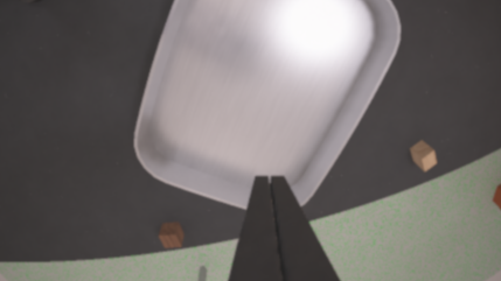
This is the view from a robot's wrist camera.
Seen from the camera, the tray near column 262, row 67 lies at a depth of 11 in.
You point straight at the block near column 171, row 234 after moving 5 in left and 9 in down.
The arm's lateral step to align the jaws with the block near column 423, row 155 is 10 in right.
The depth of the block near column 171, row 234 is 15 in.
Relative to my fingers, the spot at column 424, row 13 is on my right.
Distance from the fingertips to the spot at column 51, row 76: 14 in.
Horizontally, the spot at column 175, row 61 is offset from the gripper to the left.
